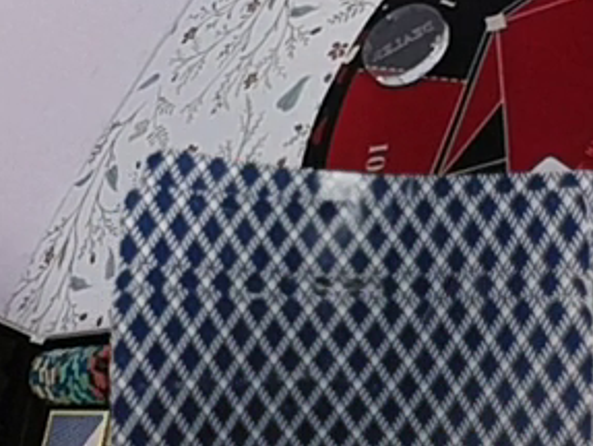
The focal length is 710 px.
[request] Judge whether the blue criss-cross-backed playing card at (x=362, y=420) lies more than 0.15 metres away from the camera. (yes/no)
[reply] no
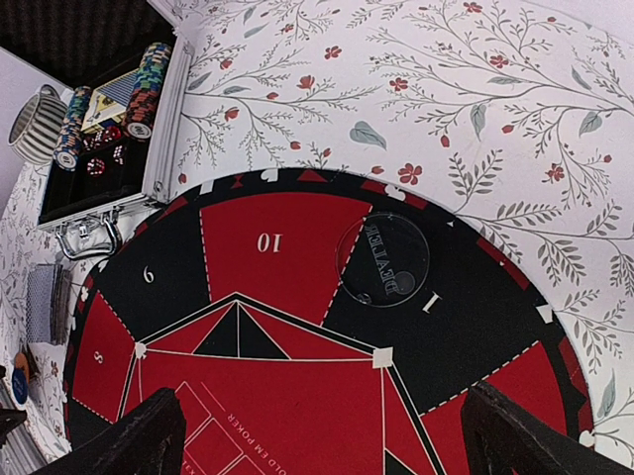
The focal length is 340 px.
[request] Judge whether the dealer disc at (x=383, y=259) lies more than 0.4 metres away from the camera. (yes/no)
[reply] no
